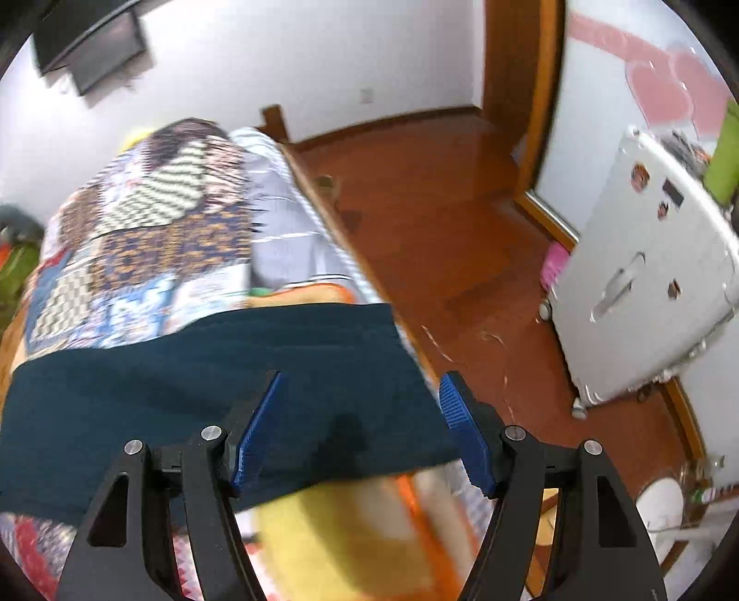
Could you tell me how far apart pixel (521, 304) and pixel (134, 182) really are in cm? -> The vector from pixel (521, 304) to pixel (134, 182) has a length of 113.1 centimetres.
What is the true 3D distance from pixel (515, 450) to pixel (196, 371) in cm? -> Pixel (515, 450) and pixel (196, 371) are 23.7 centimetres apart.
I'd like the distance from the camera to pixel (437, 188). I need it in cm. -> The depth of pixel (437, 188) is 114.2 centimetres.
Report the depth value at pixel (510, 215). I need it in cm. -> Relative to the camera, pixel (510, 215) sits at a depth of 101.8 centimetres.
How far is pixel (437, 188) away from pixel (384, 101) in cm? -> The 3D distance between pixel (437, 188) and pixel (384, 101) comes to 81.1 centimetres.
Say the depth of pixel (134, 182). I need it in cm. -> The photo places pixel (134, 182) at a depth of 46.8 centimetres.
